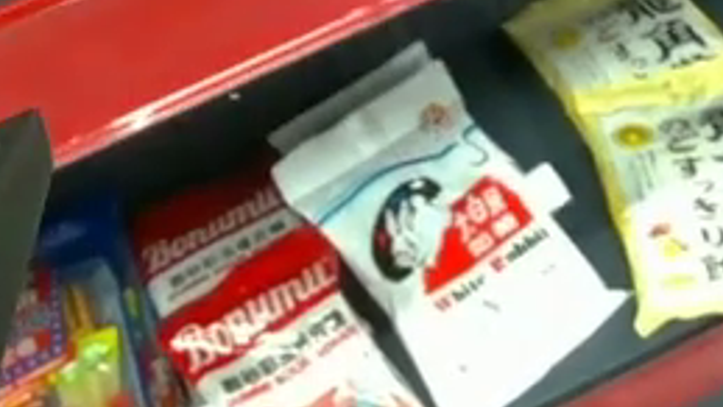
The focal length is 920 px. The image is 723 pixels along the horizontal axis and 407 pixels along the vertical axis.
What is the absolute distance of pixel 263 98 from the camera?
684mm

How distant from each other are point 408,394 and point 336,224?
0.389ft

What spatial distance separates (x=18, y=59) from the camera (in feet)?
0.70

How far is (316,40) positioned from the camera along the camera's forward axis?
231mm

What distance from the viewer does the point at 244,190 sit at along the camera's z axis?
0.67 m

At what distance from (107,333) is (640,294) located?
1.129 feet

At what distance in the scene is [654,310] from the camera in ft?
1.86

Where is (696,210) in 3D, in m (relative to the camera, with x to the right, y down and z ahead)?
(0.212, 0.005, 0.591)

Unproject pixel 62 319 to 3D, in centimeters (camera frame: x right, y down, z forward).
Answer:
(-20.1, 7.9, 61.9)

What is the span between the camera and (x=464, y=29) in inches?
28.21

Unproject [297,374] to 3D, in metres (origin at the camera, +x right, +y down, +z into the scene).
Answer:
(-0.039, 0.106, 0.567)

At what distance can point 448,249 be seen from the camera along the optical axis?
59.0 cm

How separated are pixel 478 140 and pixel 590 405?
18.4 centimetres

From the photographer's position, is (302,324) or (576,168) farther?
(576,168)

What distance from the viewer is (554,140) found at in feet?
2.18

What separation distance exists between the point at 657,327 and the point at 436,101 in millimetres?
206

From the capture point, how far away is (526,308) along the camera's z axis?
0.57 m

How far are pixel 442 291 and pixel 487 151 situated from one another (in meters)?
0.10

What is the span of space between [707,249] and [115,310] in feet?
1.26

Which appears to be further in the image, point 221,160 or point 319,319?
point 221,160
